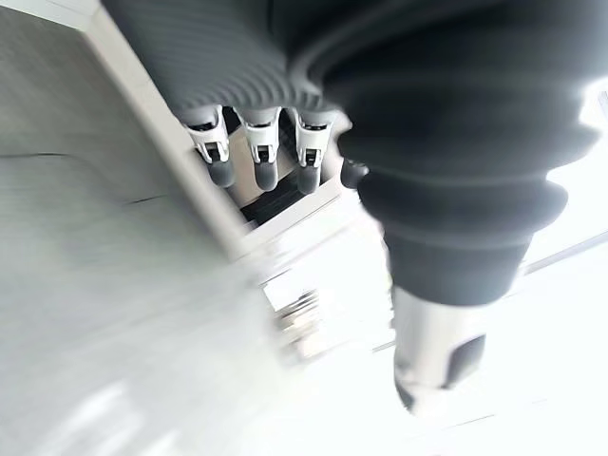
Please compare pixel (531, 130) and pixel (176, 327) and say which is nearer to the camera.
Pixel (531, 130)

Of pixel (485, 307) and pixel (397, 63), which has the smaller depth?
Pixel (397, 63)

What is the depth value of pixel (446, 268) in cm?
6.3 cm

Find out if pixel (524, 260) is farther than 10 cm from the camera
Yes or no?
No

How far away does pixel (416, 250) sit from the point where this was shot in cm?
6.5 cm

